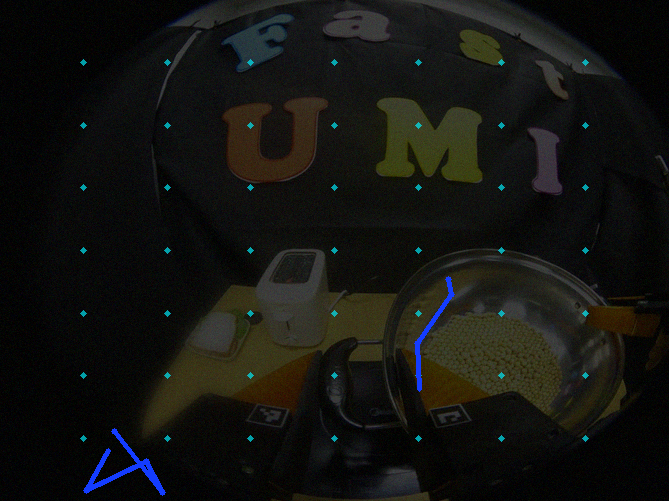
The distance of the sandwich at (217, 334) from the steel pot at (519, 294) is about 54.9 cm.
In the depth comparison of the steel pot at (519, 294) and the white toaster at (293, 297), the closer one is the steel pot.
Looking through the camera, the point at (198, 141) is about 53.6 cm away.
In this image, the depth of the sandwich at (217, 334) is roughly 42.3 cm.
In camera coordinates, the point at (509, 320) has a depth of 19.9 cm.
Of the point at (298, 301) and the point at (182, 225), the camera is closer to the point at (298, 301).
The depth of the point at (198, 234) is 65.4 cm.
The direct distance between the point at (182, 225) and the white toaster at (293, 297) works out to 52.3 cm.
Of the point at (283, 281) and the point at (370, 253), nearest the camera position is the point at (283, 281).
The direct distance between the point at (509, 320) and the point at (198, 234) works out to 80.9 cm.
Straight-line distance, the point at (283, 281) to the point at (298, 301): 6.1 cm.
